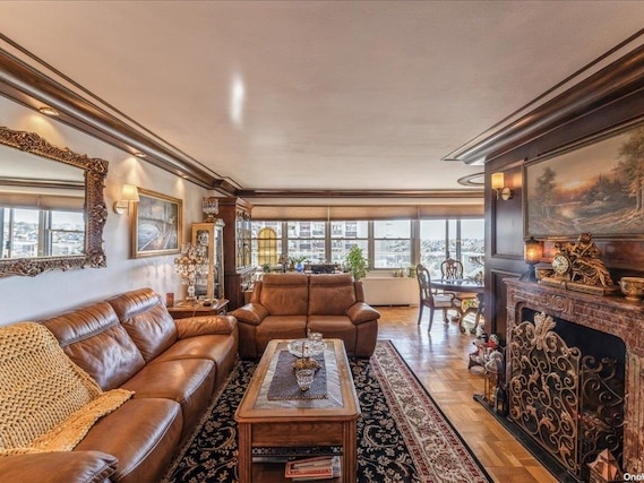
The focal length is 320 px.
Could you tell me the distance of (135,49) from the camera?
63.8 inches

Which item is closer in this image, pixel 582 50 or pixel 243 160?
pixel 582 50

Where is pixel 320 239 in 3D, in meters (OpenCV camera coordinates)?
(-0.02, -0.05, 7.12)

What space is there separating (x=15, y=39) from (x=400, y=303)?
21.4 ft

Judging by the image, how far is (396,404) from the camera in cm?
274

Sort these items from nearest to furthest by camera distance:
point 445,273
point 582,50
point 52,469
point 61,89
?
point 52,469
point 582,50
point 61,89
point 445,273

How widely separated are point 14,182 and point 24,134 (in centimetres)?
31

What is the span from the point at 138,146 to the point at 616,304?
12.4 feet

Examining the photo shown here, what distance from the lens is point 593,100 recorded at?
1.95 metres

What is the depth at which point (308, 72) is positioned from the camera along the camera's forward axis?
185 centimetres

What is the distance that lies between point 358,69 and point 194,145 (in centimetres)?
217

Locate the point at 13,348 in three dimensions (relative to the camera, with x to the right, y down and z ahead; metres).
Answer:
(-1.64, 0.57, 1.69)

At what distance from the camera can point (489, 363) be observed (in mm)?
2670

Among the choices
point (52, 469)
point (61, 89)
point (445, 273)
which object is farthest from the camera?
point (445, 273)

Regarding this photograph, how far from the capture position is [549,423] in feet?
6.82

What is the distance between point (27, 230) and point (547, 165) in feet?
12.3

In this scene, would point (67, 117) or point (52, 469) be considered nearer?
point (52, 469)

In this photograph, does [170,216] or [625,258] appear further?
[170,216]

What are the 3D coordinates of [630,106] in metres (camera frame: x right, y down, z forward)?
(1.79, -0.78, 1.81)

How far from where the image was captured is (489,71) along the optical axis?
6.00 ft

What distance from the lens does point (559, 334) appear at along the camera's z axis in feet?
7.34

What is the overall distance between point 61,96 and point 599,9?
9.72 feet

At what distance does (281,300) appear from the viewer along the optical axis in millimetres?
4220
